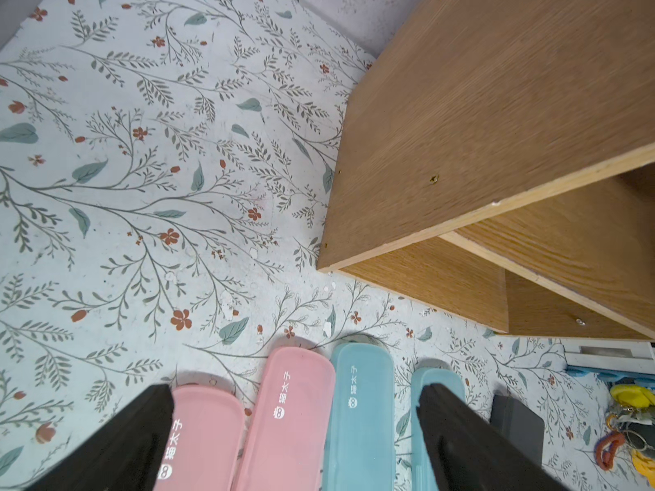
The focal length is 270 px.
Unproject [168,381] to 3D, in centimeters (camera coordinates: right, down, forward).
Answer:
(-13.9, 11.1, 22.9)

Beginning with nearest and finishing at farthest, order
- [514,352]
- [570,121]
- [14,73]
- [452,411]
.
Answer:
[452,411] < [570,121] < [14,73] < [514,352]

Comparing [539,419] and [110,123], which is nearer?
[110,123]

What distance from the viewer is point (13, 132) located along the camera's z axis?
0.213 meters

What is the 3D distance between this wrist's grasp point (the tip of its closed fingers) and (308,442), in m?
0.203

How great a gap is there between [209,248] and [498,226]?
249 mm

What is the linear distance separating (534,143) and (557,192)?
0.082 feet

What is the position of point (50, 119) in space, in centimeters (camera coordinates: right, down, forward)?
(-25.3, -10.9, 22.8)

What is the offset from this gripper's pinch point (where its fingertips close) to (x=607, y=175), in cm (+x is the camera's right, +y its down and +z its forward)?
(11.8, -7.5, 2.3)

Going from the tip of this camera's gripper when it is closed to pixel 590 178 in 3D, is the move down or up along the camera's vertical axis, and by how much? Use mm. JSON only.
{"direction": "up", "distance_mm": 75}

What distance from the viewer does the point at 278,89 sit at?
1.158 ft

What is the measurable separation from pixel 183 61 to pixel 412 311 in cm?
39.8

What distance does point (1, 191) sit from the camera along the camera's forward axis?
20.2cm

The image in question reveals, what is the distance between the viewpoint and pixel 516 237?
21.2 centimetres

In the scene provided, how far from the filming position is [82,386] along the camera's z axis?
20.1 cm

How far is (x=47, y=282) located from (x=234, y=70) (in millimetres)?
285

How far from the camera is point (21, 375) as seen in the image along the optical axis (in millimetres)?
186

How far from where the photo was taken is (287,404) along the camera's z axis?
25.4 centimetres

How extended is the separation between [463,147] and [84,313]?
307 mm

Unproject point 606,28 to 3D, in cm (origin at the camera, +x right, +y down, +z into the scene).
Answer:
(11.7, -8.6, 12.6)

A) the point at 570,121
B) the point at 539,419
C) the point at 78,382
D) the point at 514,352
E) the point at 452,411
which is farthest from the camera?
the point at 514,352

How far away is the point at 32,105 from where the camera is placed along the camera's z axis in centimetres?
22.4

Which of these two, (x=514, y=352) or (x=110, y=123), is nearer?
(x=110, y=123)

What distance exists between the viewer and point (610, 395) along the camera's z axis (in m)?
0.539

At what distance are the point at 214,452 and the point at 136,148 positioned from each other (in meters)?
0.271

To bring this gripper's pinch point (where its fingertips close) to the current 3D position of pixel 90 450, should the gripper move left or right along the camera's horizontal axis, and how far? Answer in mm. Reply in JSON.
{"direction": "left", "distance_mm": 47}
